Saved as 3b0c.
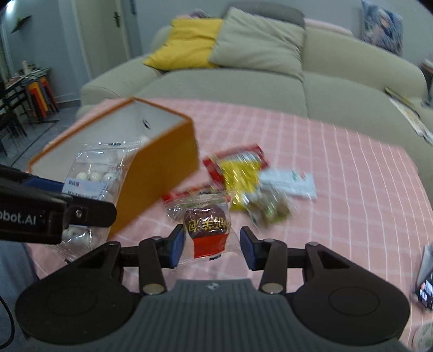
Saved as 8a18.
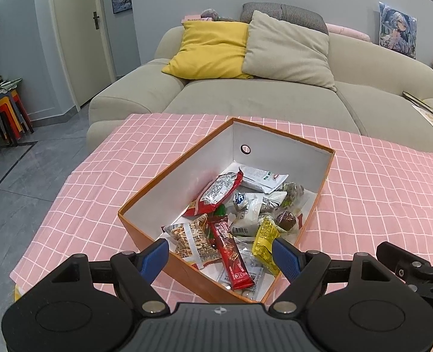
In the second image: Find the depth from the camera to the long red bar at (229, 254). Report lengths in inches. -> 12.0 inches.
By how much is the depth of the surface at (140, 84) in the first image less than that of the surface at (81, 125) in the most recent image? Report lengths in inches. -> 32.9 inches.
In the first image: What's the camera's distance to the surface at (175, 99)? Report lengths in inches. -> 26.4 inches.
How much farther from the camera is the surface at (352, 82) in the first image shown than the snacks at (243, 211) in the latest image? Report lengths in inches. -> 18.3 inches.
